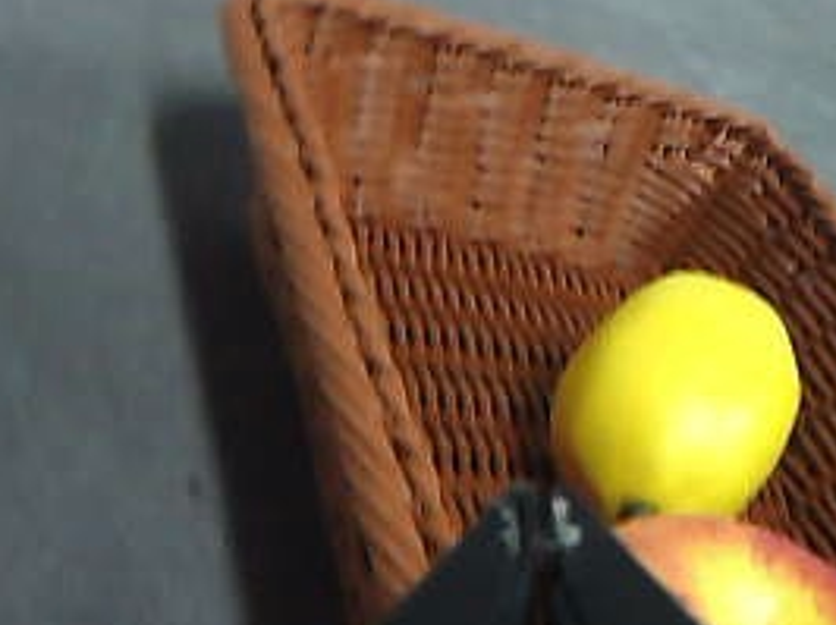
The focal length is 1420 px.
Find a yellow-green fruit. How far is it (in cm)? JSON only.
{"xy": [680, 394], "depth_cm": 31.4}
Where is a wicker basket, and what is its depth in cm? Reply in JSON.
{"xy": [469, 190], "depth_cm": 42.7}
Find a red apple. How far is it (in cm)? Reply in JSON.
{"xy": [784, 607], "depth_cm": 23.9}
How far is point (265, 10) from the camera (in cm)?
36.2
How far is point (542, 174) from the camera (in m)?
0.437
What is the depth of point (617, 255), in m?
0.457
